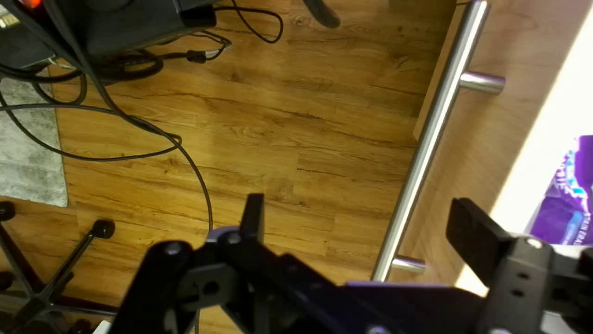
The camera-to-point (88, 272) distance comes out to 1.345 metres.
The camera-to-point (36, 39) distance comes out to 0.232 metres.
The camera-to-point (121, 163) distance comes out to 1.131 metres.
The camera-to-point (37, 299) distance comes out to 1.239 metres.
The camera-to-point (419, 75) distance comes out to 0.922 metres.
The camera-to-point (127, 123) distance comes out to 1.070 metres.
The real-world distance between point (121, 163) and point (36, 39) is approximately 0.989 metres.
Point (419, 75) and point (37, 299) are 1.504 metres apart.
